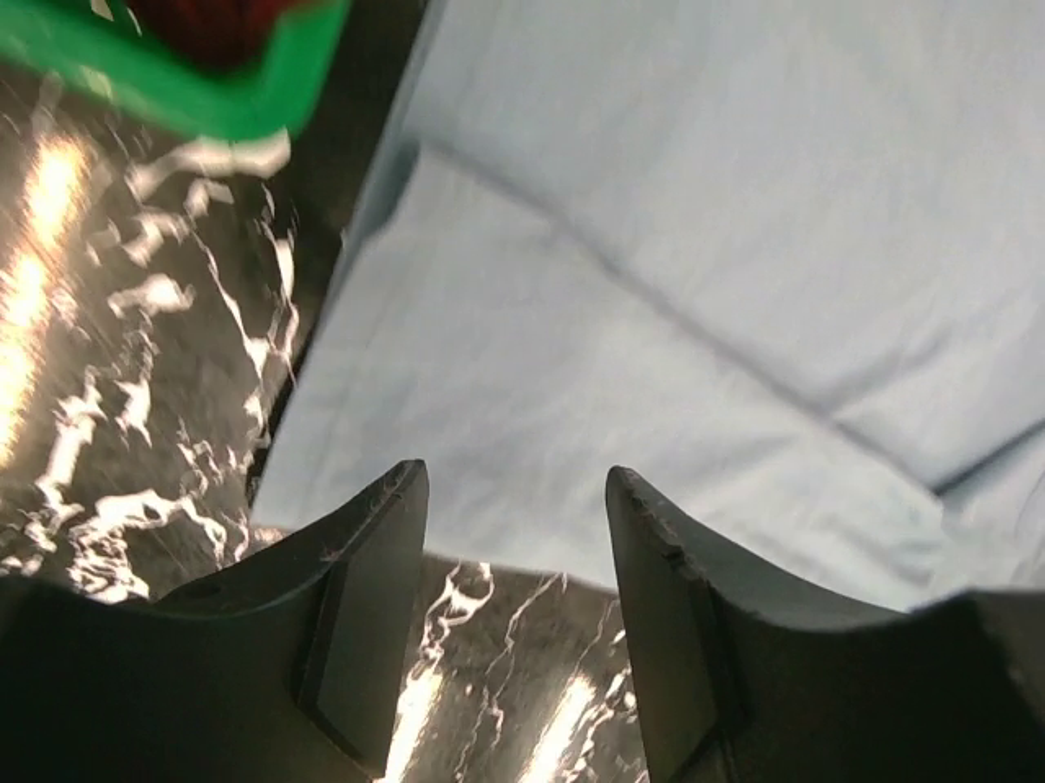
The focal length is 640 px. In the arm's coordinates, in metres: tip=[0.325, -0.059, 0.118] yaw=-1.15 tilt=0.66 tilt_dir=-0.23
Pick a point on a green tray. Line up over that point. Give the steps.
Green tray: at (56, 36)
Spot straight below the gripper: (399, 356)
Offset right in the image: about -0.079 m
Offset up in the image: about 0.092 m
Image right, in the arm's axes = (cos(yaw), sin(yaw)) = (cos(-1.15), sin(-1.15)) = (0.408, -0.913)
Image up, in the arm's axes = (-sin(yaw), cos(yaw)) = (0.913, 0.408)
Move = offset right * image right + offset up * image up = -0.079 * (0.408, -0.913) + 0.092 * (0.913, 0.408) = (0.052, 0.110) m
New position = tip + move = (0.325, -0.059) + (0.052, 0.110) = (0.377, 0.051) m
Distance to move = sqrt(0.052^2 + 0.110^2) = 0.122 m
Lined up to begin with (within 0.02 m)? 0.122 >= 0.02, so no
